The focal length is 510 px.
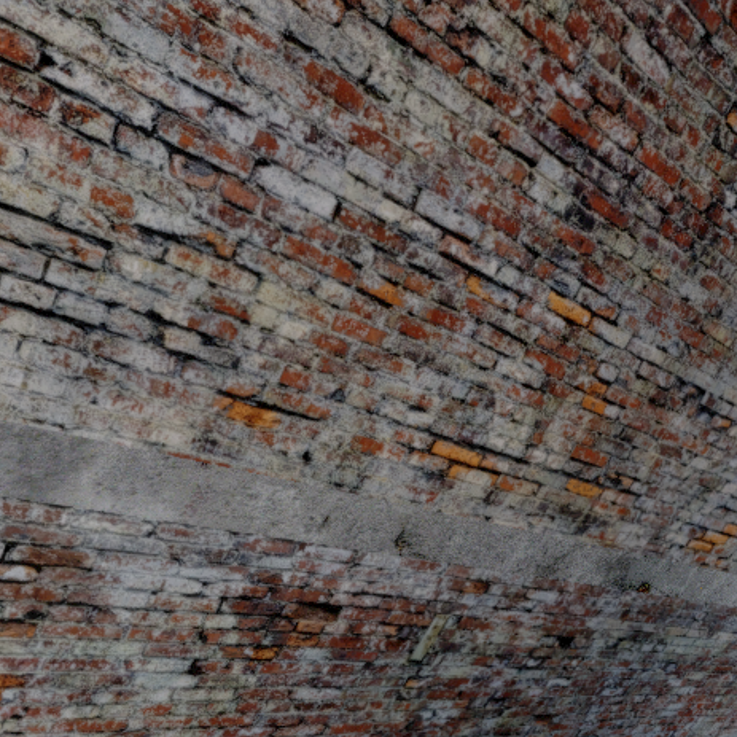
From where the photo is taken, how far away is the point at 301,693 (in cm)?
277

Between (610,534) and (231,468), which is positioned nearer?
(231,468)

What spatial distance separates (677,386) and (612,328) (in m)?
0.70

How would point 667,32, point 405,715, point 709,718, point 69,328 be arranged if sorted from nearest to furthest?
point 69,328, point 667,32, point 405,715, point 709,718

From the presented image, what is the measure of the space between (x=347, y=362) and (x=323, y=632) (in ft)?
4.99

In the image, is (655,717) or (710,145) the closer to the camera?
(710,145)

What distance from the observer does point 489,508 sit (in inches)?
107

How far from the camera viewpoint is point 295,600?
99.5 inches

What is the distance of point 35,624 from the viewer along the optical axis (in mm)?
2147

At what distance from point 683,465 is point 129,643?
129 inches

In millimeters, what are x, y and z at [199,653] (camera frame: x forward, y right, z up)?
(2458, -802, -1374)

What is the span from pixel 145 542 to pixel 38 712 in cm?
96

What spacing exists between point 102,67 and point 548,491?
2.70 m

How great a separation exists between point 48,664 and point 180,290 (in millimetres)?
1730

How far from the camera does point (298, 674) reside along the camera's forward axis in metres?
2.71

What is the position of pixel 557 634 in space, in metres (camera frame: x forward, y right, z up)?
(3.36, 1.31, -1.84)

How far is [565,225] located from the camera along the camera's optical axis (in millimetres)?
2244

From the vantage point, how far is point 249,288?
193 cm

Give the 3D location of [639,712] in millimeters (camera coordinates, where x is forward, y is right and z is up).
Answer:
(4174, 2372, -3012)

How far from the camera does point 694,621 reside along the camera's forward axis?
12.8 feet

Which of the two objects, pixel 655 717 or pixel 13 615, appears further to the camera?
pixel 655 717

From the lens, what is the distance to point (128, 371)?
6.26 feet

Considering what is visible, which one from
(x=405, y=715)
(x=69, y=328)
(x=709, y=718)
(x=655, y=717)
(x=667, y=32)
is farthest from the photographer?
(x=709, y=718)
